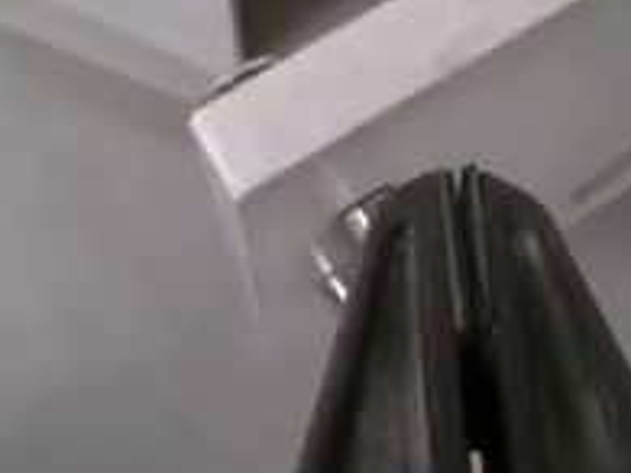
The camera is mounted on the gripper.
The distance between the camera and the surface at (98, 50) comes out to 96.7 cm.
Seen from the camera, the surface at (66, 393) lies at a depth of 92.8 cm.
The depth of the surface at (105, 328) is 94.1 cm.
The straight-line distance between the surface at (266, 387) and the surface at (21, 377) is 21.2 cm.
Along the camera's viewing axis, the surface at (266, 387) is 93.5 cm out.
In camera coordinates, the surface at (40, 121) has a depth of 97.4 cm.
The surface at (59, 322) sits 94.1 cm from the camera.
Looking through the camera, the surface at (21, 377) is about 93.1 cm away.
